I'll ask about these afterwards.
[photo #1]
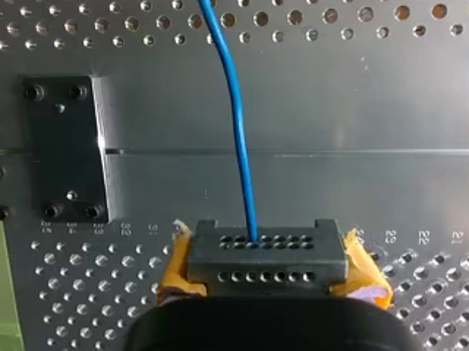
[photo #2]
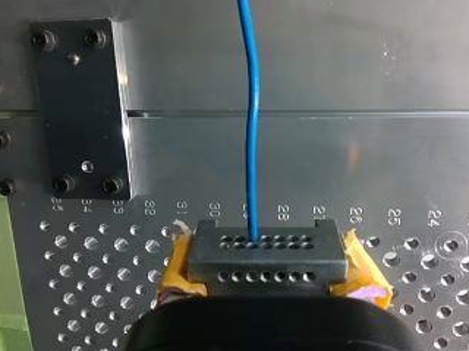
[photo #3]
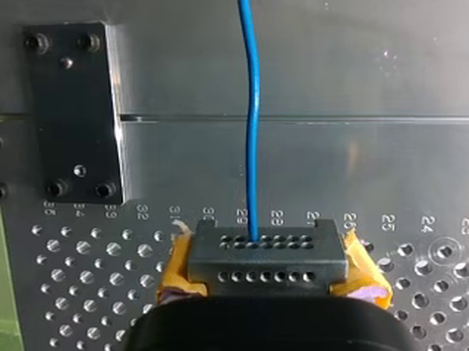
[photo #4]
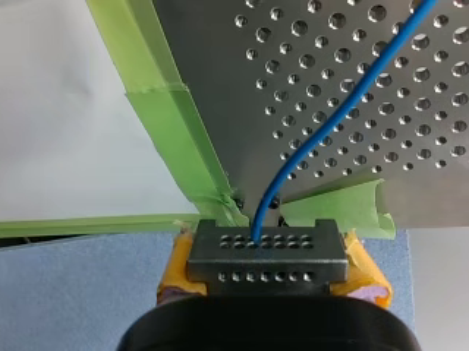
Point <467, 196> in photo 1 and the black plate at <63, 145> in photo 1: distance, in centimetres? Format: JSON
{"result_cm": 26.1}
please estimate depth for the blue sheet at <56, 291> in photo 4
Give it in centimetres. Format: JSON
{"result_cm": 47.7}
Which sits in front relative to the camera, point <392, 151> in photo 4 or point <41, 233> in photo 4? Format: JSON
{"result": "point <392, 151> in photo 4"}
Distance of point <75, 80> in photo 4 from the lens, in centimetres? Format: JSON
{"result_cm": 30.4}
